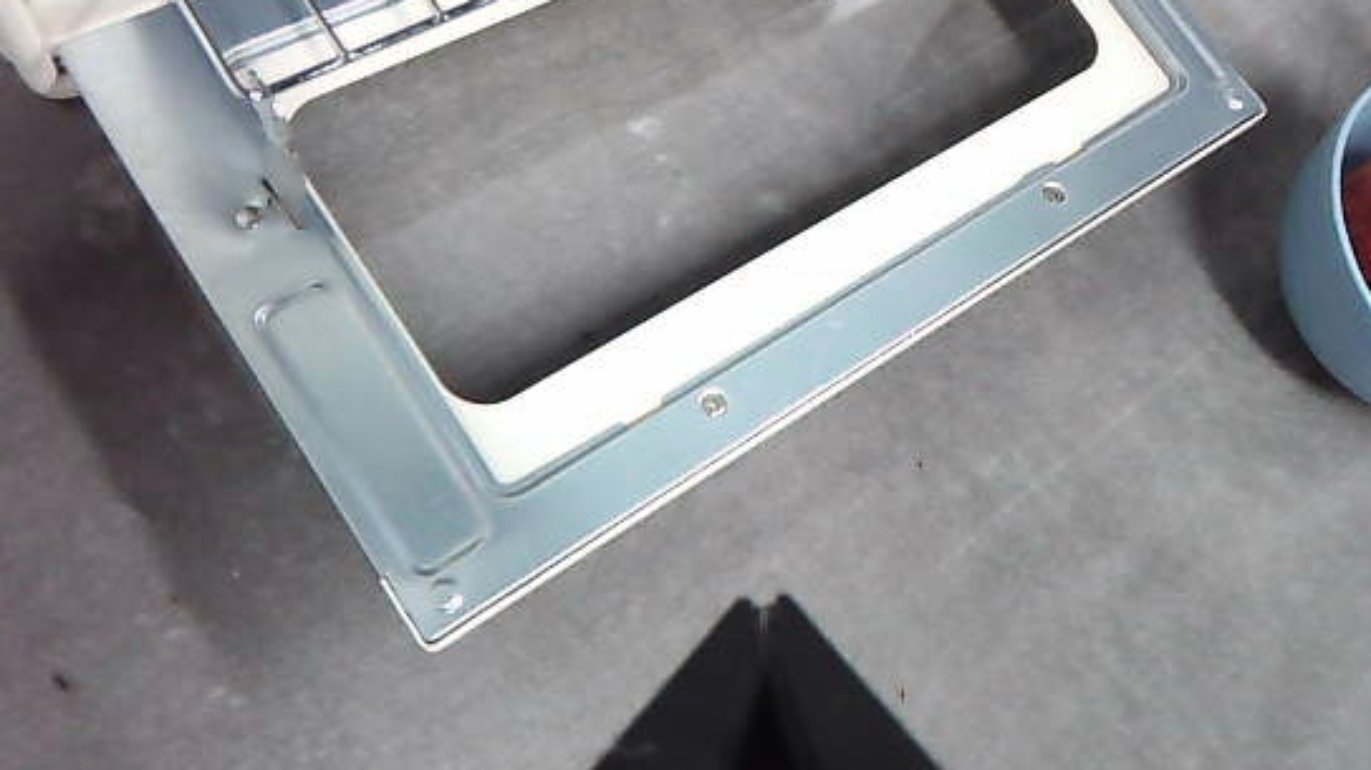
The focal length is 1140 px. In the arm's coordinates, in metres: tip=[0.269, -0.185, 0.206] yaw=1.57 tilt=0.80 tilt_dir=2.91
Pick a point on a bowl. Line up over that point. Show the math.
Bowl: pixel (1326, 228)
Spot straight below the gripper: (604, 763)
Gap right in the image ≈ 0.200 m
Gap up in the image ≈ 0.150 m
Image right, in the arm's axes = (cos(yaw), sin(yaw)) = (cos(1.57), sin(1.57)) = (0.001, 1.000)
Image up, in the arm's axes = (-sin(yaw), cos(yaw)) = (-1.000, 0.001)
Move = gap right × image right + gap up × image up = 0.200 × (0.001, 1.000) + 0.150 × (-1.000, 0.001) = (-0.150, 0.200) m
Target = tip + move = (0.269, -0.185) + (-0.150, 0.200) = (0.119, 0.015) m
Distance to move = √((-0.150)² + 0.200²) = 0.250 m
Already lined up (within 0.02 m)? 0.250 ≥ 0.02, so no
